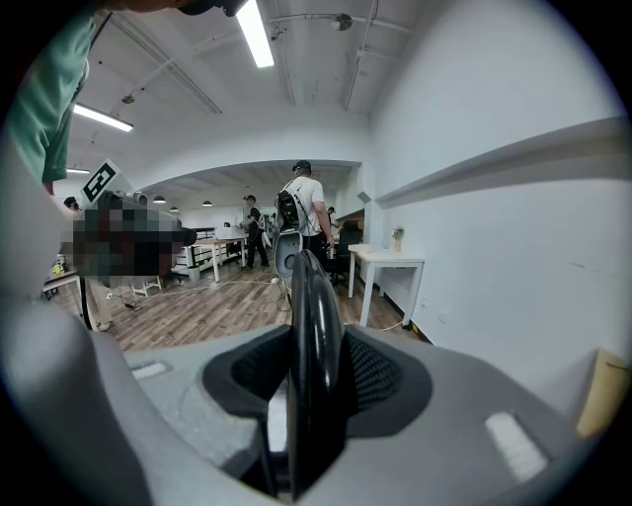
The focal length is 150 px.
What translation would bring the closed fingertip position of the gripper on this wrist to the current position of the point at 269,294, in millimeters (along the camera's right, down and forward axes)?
(-768, 616, 2181)

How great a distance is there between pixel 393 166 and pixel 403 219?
0.685 m

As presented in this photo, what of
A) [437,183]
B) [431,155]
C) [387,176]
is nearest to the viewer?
[431,155]

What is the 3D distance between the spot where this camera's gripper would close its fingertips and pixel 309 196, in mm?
1485

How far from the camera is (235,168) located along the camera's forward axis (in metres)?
2.556

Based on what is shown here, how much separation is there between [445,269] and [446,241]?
23.1cm

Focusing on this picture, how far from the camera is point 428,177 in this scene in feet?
3.414

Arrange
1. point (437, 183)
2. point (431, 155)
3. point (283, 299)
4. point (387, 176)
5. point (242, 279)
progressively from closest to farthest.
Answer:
point (431, 155) < point (437, 183) < point (387, 176) < point (283, 299) < point (242, 279)

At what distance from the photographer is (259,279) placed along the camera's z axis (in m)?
2.903

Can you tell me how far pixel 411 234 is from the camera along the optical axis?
60.88 inches

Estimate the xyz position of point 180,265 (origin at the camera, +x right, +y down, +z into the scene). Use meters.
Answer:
(-3.135, 0.296, 2.695)

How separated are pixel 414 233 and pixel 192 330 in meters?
2.676

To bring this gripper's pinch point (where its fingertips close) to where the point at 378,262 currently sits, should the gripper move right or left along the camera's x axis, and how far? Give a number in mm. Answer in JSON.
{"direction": "right", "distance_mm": 568}

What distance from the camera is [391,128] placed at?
148.3cm

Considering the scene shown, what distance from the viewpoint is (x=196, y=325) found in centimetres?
131.3

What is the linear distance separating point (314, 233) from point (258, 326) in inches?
46.47

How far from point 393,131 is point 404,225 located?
3.990ft

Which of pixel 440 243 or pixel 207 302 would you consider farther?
pixel 207 302

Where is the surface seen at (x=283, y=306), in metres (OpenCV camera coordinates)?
(-0.450, 0.734, 1.916)

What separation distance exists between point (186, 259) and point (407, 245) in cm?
407.3

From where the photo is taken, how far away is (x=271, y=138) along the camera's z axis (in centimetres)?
223.4

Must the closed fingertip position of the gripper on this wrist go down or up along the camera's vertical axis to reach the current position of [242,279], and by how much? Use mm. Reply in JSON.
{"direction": "down", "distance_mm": 496}

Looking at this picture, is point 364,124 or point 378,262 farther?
point 364,124

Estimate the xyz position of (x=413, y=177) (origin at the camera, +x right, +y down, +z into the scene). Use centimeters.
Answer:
(94.4, -73.8, 122.8)

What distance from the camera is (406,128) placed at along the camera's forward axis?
118.6cm

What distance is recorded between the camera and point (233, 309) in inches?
68.85

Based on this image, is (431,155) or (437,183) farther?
(437,183)
